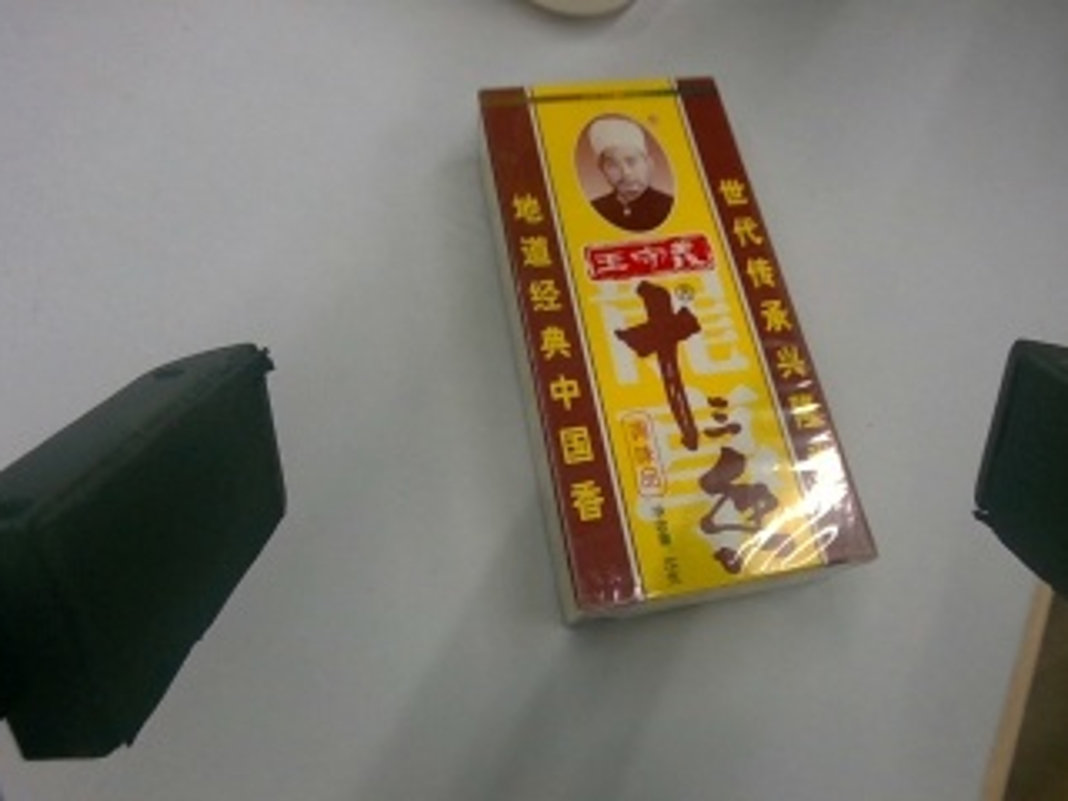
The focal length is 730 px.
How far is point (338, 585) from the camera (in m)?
0.14
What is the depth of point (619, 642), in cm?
14.7
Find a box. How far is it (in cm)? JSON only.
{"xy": [695, 475], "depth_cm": 13.8}
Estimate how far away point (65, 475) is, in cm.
6.1
